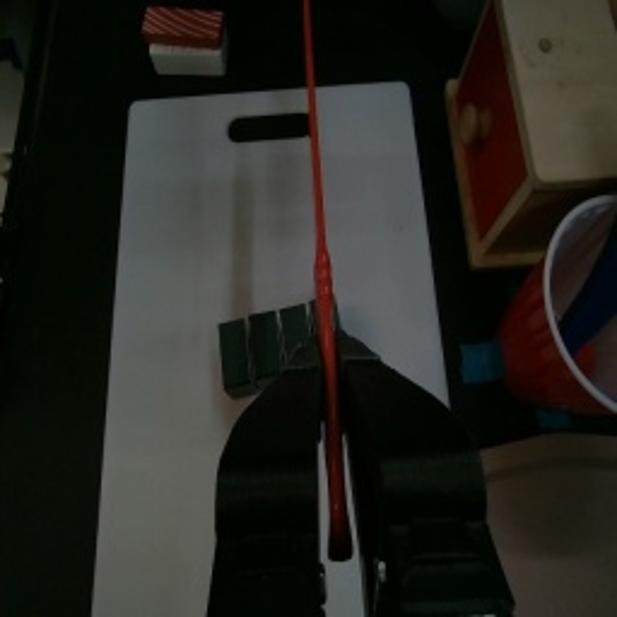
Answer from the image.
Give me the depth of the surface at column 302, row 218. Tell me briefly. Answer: The surface at column 302, row 218 appears at a camera distance of 13.3 inches.
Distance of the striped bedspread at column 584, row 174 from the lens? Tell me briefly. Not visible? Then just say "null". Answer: null
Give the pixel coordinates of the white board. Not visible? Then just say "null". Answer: column 244, row 220
